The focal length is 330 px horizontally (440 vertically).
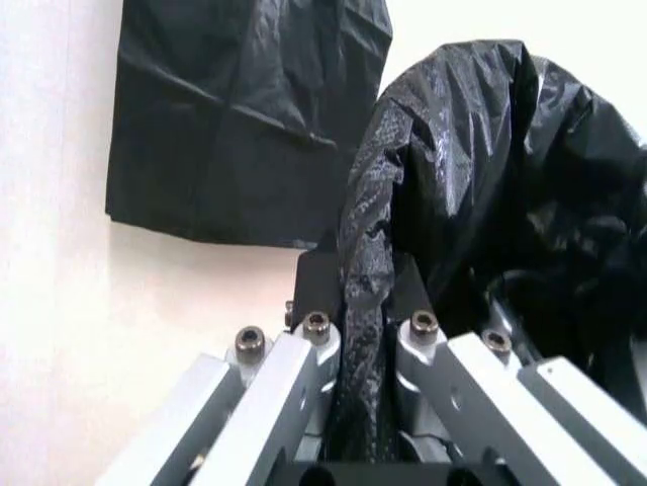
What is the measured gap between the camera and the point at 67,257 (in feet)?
1.187

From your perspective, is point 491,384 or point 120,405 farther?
point 120,405

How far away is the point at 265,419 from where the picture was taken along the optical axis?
0.206ft

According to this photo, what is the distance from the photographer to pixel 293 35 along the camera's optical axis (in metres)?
0.362

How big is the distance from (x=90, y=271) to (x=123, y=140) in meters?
0.136

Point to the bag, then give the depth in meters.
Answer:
(505, 192), 0.152 meters

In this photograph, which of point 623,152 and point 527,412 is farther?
point 623,152

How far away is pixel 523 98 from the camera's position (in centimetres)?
14.6

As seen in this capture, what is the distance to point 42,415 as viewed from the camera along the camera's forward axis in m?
0.405

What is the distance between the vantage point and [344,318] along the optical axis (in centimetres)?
9.7

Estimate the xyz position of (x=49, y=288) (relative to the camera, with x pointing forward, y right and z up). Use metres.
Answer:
(0.363, -0.307, -0.034)

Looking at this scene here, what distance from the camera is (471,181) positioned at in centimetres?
13.6

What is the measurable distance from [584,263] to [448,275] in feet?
0.224

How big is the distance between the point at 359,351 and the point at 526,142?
0.112m

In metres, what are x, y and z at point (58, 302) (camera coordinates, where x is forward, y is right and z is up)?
(0.372, -0.304, -0.047)

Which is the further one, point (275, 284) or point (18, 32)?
point (275, 284)

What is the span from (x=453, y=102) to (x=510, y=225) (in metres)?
0.060

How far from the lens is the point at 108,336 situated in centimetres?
41.2
